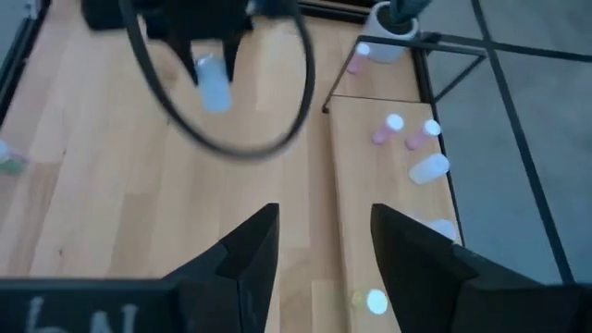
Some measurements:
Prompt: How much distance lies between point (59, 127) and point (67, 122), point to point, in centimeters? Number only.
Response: 1.2

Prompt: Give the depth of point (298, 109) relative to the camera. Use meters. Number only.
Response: 0.556

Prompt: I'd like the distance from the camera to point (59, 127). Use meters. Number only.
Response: 0.462

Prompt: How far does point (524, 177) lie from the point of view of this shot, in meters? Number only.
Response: 1.695

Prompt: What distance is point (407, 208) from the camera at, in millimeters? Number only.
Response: 471

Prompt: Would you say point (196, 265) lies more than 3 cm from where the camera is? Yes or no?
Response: Yes

